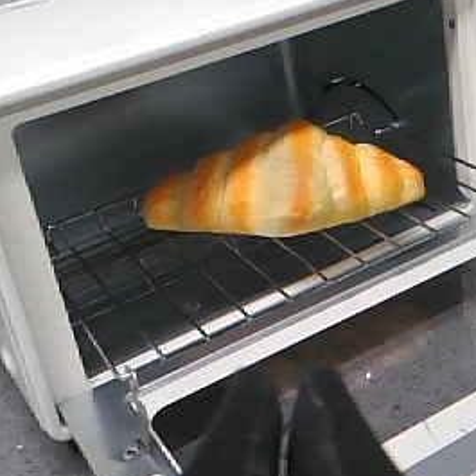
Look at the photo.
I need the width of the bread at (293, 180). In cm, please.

6.0 cm.

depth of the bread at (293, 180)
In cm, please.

45.7 cm.

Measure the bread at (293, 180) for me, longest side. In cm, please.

14.1 cm.

